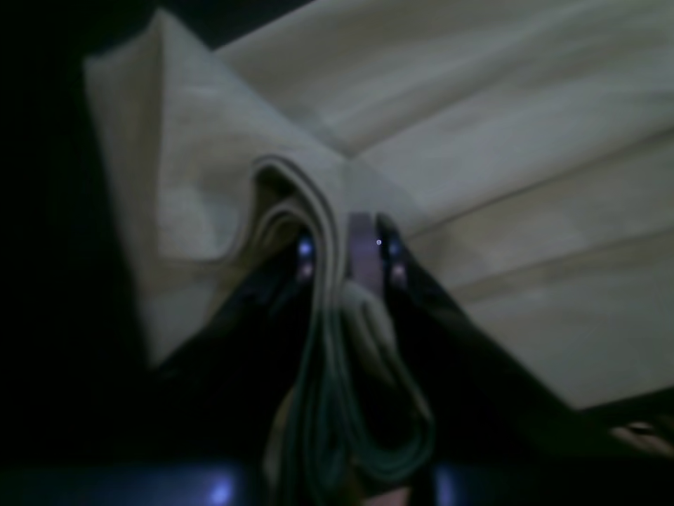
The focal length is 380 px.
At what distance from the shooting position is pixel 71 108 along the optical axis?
6.92 inches

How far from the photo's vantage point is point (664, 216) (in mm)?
134

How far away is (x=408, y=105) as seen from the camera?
142 mm

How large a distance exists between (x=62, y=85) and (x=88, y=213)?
0.192 feet

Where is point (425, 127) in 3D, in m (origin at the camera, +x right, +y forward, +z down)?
(0.034, 0.144, -0.047)

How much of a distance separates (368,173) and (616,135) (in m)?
0.088

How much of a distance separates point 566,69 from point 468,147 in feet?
0.142

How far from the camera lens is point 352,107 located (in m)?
0.145

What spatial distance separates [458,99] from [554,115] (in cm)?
3.5

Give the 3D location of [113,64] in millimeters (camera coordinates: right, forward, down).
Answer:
(-96, 166, -81)

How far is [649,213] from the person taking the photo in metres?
0.135

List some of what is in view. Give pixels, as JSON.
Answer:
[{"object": "T-shirt", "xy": [520, 176]}]

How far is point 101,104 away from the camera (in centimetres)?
16.9

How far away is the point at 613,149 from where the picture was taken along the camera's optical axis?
133 millimetres

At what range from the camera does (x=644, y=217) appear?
0.445 ft
